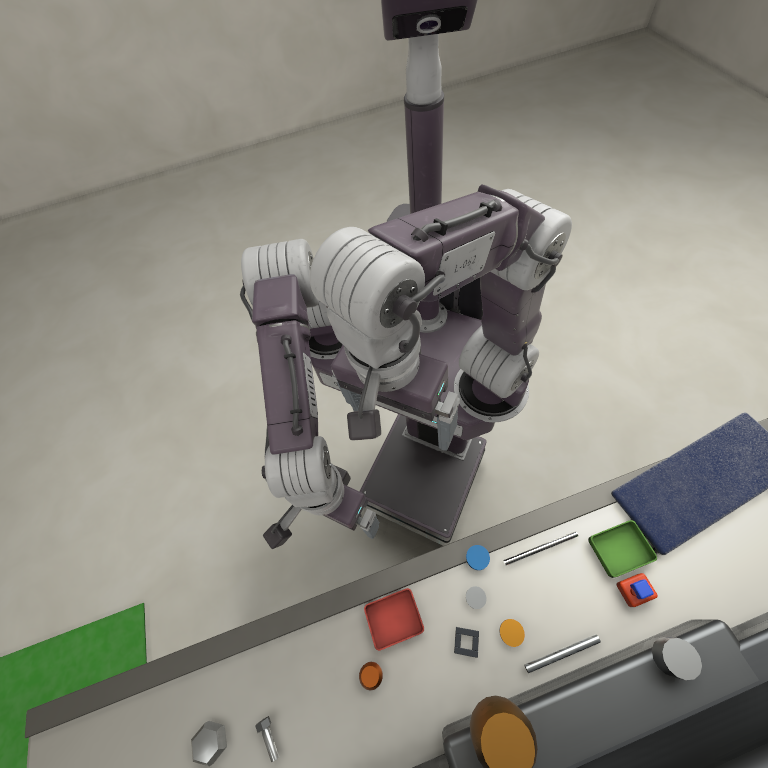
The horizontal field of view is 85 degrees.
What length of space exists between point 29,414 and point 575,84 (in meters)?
4.512

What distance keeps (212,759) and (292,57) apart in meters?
3.832

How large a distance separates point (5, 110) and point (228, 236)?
5.338ft

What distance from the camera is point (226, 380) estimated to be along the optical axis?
228.5 centimetres

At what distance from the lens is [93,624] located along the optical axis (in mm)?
1736

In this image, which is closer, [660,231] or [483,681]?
[483,681]

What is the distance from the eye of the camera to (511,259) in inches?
16.66

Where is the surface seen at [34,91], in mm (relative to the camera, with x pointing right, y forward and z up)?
(-2283, 2709, 1911)

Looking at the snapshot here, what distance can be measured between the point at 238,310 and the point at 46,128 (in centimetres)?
200.6

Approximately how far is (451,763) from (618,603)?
0.455m

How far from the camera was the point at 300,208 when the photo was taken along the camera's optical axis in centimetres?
294.8

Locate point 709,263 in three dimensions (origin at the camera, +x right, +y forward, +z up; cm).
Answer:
(184.2, 234.6, 68.2)

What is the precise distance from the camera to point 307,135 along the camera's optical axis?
11.148 ft

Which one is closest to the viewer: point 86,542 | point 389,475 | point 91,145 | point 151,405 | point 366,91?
point 389,475

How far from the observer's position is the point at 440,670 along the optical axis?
84.8 centimetres

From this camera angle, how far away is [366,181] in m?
3.024

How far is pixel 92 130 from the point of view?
9.778ft

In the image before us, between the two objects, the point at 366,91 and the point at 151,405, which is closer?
the point at 151,405

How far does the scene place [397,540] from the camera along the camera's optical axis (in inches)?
70.32

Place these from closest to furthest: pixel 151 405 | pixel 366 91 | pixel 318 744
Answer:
pixel 318 744 < pixel 151 405 < pixel 366 91

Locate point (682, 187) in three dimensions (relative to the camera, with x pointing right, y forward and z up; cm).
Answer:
(191.9, 266.6, 126.3)

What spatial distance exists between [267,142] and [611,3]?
10.118ft

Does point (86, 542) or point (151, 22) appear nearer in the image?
point (86, 542)
